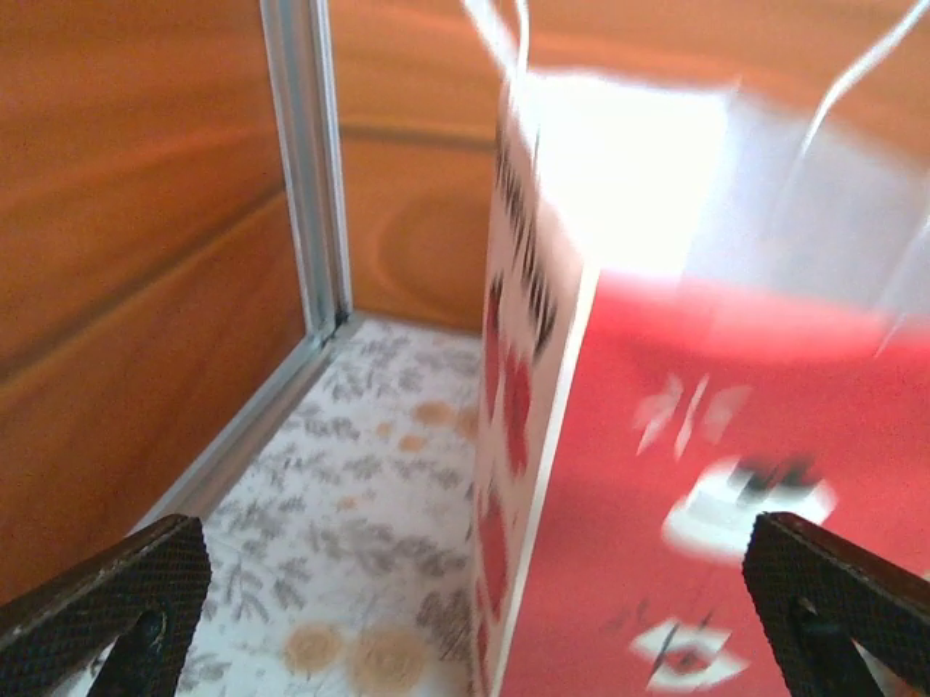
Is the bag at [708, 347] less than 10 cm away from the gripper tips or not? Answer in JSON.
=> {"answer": true}
